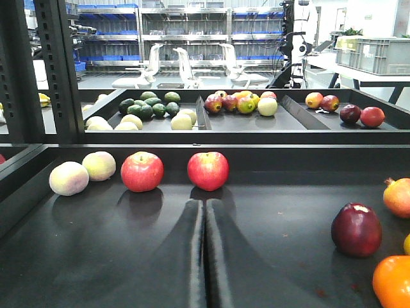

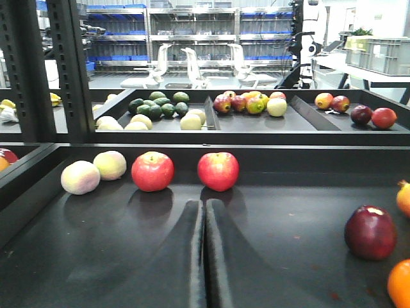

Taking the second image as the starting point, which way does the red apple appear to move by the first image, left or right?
left

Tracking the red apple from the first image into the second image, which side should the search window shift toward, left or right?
right

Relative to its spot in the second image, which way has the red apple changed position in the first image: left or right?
left

